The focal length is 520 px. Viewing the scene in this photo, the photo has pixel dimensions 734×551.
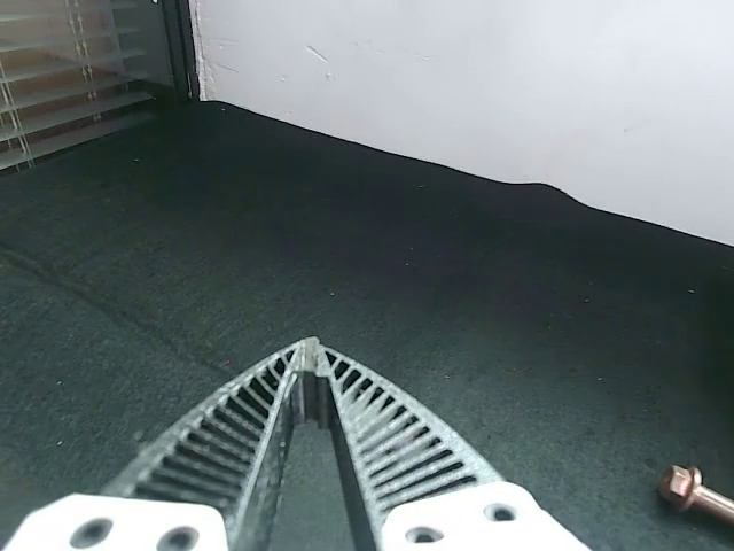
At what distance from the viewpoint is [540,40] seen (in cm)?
38.7

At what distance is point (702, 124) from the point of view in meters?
0.38

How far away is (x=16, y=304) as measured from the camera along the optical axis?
11.88 inches

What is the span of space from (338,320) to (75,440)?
14.3 cm

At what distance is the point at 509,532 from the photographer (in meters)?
0.07

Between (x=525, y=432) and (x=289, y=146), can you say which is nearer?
(x=525, y=432)

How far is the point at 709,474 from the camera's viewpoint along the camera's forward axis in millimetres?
241

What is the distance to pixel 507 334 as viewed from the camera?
30.4cm

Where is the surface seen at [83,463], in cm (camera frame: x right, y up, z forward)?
(-12.5, -8.2, 22.8)

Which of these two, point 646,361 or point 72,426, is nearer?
point 72,426

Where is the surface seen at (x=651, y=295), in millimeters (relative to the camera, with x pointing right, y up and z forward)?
(186, -13, 341)

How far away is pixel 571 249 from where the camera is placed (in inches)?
14.82

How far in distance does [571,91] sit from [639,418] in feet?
0.83

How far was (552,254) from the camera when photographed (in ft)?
1.21

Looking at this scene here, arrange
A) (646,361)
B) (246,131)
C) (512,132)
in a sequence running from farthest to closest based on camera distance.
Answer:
(246,131) > (512,132) > (646,361)

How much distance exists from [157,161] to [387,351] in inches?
11.15

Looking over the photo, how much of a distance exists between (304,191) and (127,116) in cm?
22.2

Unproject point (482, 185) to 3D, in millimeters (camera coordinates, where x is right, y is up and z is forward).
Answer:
(98, 77, 445)

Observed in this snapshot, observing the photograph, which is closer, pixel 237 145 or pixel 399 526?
pixel 399 526

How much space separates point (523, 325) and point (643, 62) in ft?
0.71

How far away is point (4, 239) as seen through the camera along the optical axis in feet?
1.15

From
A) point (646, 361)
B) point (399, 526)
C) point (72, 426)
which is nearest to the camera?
point (399, 526)

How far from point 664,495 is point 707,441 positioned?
47 millimetres
